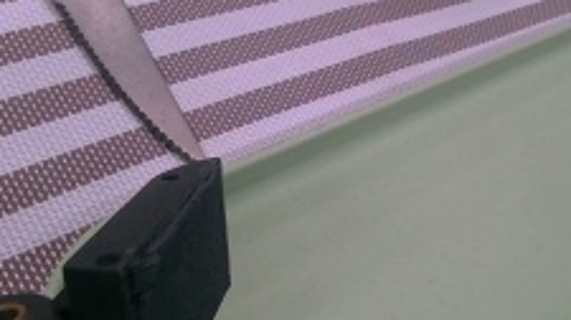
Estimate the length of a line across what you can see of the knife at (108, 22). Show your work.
Physical span ≈ 1.8 cm
Edge pixels: (82, 38), (128, 11)
Apparent span = √((128 - 82)² + (38 - 11)²) = 53 px
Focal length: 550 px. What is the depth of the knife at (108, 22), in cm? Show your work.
Distance = focal length · physical span / apparent span = 550 · 1.8 / 53 = 18.7 cm
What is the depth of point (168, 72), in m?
0.178
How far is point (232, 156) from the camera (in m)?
0.173
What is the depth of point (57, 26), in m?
0.172
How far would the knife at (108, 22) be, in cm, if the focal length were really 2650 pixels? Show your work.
Distance = focal length · physical span / apparent span = 2650 · 1.8 / 53 = 90.0 cm
